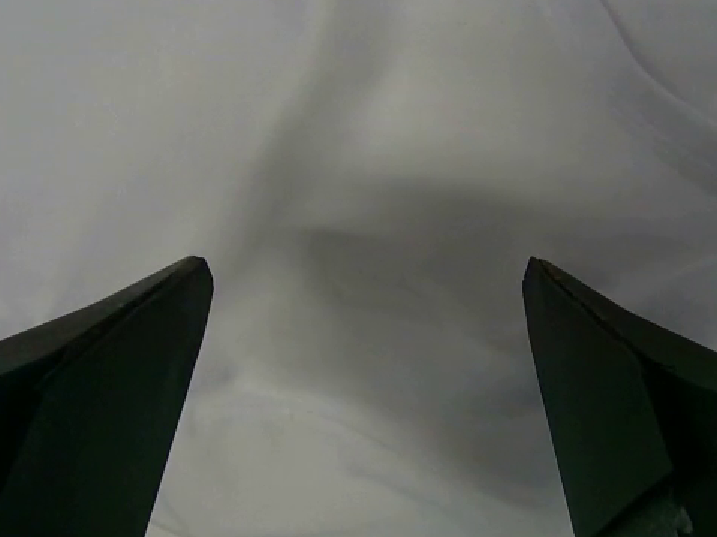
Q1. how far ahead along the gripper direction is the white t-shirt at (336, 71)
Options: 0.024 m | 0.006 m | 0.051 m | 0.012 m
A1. 0.051 m

